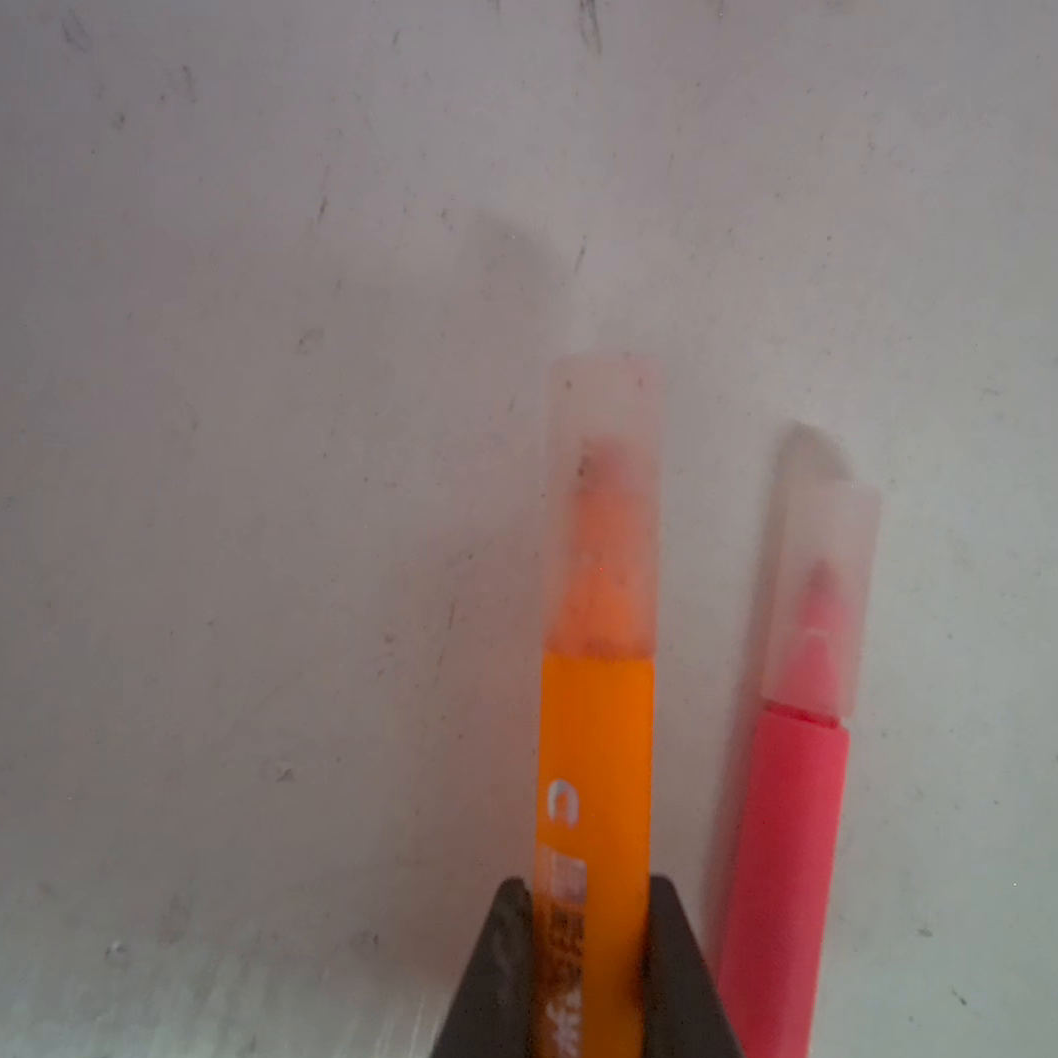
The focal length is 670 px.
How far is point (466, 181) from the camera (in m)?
0.12
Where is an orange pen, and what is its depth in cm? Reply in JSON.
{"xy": [587, 995], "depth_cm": 8.0}
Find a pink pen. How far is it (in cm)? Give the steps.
Location: (801, 745)
Opposite edges: (744, 801), (839, 814)
Apparent size = √((839 - 744)² + (814 - 801)²) = 96 px
Real size ≈ 1.5 cm
Depth = focal length · real size / apparent size = 670 · 1.5 / 96 = 10.5 cm
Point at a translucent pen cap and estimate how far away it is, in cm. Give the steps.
Location: (827, 549)
Opposite edges: (805, 711), (836, 480)
Apparent size = √((836 - 805)² + (711 - 480)²) = 233 px
Real size ≈ 4.0 cm
Depth = focal length · real size / apparent size = 670 · 4.0 / 233 = 11.5 cm
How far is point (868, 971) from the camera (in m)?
0.12
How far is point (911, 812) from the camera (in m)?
0.12
